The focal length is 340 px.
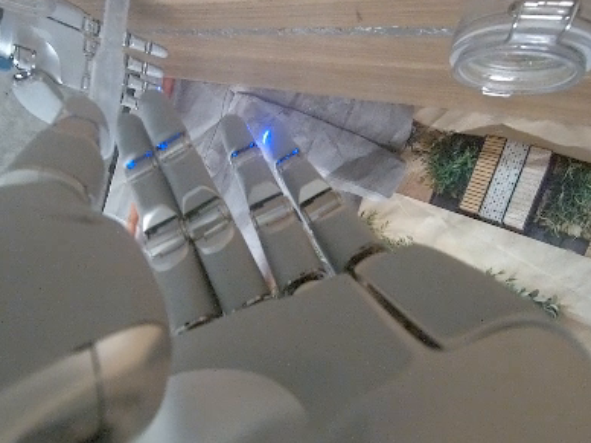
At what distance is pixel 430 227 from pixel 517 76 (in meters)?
0.394

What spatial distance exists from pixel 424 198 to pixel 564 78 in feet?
1.283

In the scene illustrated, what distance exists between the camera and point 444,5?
34.2 cm

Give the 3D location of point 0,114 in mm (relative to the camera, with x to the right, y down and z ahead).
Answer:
(-669, -224, 681)

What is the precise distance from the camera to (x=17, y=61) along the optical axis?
323mm

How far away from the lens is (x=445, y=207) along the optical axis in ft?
1.999

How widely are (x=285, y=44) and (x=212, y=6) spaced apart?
11.8 centimetres

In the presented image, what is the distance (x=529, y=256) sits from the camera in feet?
1.879

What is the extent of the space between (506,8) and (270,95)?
1.971ft

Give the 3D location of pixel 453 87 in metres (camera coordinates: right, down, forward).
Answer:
(0.223, -0.179, 0.531)

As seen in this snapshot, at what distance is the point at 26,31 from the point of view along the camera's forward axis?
0.321 meters

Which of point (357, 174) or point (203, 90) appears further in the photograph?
point (203, 90)

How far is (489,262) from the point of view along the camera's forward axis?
58.9 cm

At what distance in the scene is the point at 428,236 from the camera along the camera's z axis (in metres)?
0.616

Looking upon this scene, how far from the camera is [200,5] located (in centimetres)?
43.6

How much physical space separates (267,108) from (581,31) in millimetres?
616

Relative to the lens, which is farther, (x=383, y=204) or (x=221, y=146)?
(x=221, y=146)

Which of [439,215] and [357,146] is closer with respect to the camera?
[439,215]

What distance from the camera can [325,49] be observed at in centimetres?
49.1

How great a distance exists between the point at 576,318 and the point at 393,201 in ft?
0.934

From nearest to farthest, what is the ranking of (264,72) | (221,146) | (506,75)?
(506,75), (264,72), (221,146)

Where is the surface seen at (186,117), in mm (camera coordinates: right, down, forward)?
(-288, -250, 858)

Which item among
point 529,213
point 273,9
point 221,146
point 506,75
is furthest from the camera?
point 221,146
